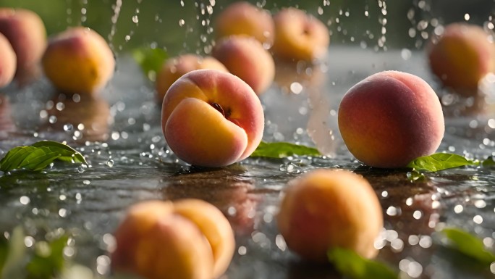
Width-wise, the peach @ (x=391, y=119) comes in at 6.9 cm.
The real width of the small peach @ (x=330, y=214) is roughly 5.4 cm.
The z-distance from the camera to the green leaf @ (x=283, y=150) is 88.2 cm.
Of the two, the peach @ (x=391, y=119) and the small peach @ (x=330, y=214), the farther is the peach.
